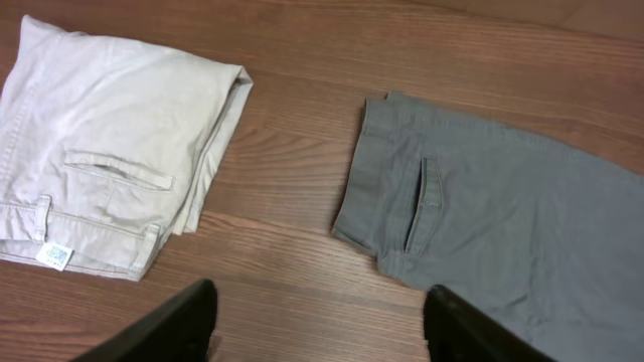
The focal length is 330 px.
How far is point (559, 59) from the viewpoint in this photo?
496mm

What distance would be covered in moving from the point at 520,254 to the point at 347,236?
0.216m

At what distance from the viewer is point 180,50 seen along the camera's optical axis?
0.433 meters

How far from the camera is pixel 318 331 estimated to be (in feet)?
1.275

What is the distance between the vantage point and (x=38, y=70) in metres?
0.400

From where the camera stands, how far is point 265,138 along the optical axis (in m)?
0.445

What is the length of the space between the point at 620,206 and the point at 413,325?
0.323 m

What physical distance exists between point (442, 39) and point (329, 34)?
17.2 centimetres

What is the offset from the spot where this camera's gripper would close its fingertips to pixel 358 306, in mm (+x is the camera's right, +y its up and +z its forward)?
(44, -118, 302)

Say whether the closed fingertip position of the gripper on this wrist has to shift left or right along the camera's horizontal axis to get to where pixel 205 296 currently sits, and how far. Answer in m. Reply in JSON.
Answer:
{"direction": "left", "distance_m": 0.030}

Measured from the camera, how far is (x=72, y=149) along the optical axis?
1.281ft

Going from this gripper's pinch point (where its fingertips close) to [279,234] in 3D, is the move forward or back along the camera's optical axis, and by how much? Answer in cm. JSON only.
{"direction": "forward", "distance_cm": 31.9}

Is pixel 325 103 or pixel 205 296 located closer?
pixel 205 296

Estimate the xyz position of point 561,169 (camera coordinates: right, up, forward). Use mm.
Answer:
(317, 17, 430)

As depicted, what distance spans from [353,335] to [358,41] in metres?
0.407

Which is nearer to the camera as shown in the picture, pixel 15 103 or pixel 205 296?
pixel 205 296

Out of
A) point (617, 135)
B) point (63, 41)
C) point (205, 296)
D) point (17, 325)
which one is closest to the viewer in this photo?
point (205, 296)

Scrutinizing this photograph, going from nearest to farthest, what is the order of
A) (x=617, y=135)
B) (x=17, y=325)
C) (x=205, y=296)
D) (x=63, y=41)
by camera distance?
(x=205, y=296) → (x=17, y=325) → (x=63, y=41) → (x=617, y=135)

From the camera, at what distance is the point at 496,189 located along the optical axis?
41.6 centimetres

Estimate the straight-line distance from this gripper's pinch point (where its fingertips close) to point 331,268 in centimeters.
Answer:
32.0

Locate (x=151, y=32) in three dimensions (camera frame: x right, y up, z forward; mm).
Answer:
(-255, 221, 480)

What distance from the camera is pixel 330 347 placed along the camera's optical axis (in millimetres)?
385

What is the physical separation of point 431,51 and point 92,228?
20.02 inches

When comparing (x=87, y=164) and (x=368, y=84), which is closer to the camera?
(x=87, y=164)

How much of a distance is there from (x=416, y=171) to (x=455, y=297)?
0.350 m

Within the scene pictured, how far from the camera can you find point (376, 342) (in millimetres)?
388

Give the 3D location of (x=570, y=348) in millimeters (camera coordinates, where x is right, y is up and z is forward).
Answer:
(276, -187, 362)
